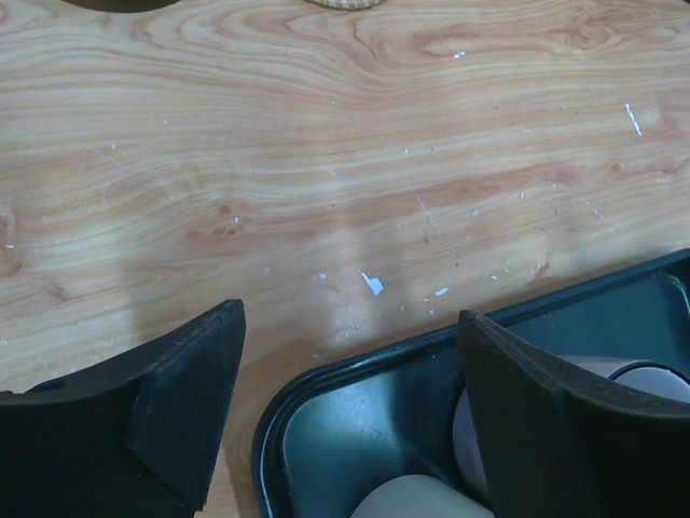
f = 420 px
### distance the surface at (330,239) and the surface at (355,154)
Use mm. Roughly is fine. Tell me briefly.
~50 mm

### From the camera's point of view, which is nearer: the surface at (624,237) or the surface at (355,154)? Answer in a sentence.
Pretty sure it's the surface at (355,154).

### Give the 3D distance separating the surface at (381,147) and the surface at (80,266). Use mm. Roughly is fine. Answer in a sentence.
It comes to 160 mm.

